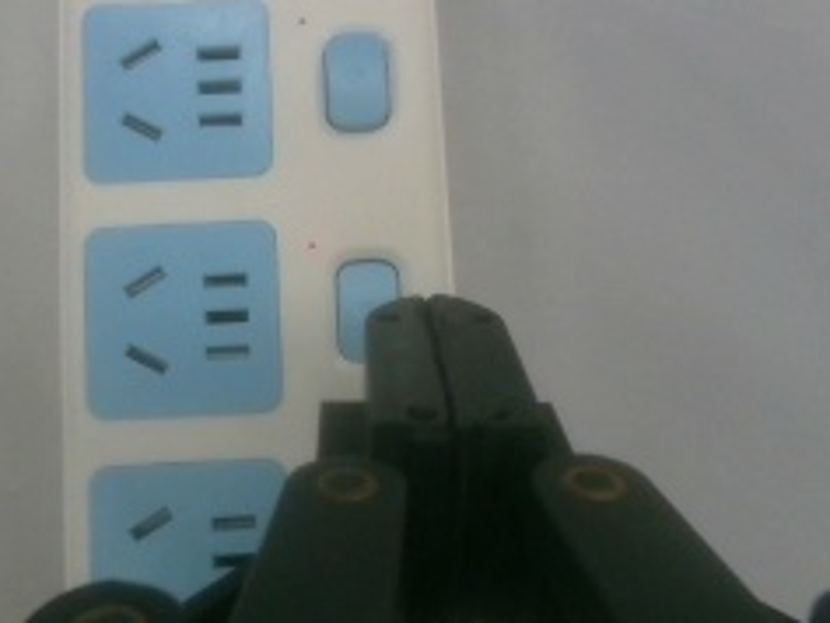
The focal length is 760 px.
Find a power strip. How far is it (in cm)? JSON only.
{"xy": [253, 183], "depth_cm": 13.7}
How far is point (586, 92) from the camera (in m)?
0.171
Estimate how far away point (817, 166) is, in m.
0.171
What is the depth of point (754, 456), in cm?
16.4
